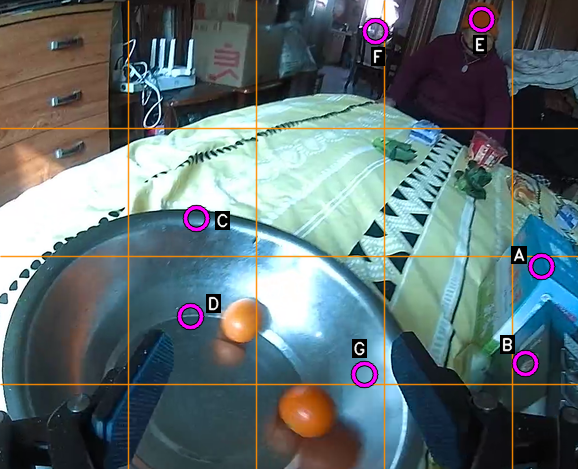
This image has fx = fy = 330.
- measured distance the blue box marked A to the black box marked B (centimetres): 11.6
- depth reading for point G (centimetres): 25.7
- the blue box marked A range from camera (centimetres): 27.6
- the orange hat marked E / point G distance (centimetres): 160.1
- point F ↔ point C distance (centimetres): 496.7
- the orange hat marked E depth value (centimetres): 109.0
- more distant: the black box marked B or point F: point F
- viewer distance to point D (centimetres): 29.8
